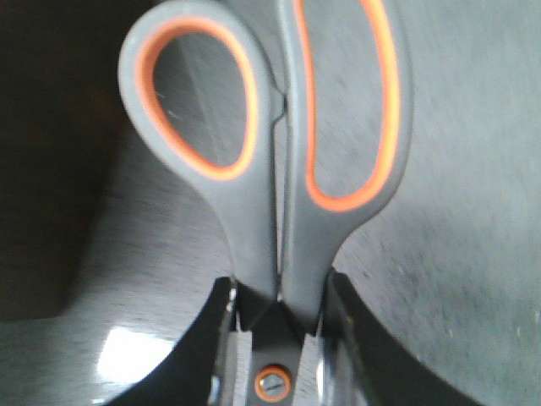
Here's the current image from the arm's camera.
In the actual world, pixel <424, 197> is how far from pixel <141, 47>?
around 0.284 m
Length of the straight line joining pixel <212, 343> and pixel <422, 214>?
around 0.286 m
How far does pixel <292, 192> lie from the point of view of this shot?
around 0.112 m
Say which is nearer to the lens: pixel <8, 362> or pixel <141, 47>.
pixel <141, 47>
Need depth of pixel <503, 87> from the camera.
around 0.362 m
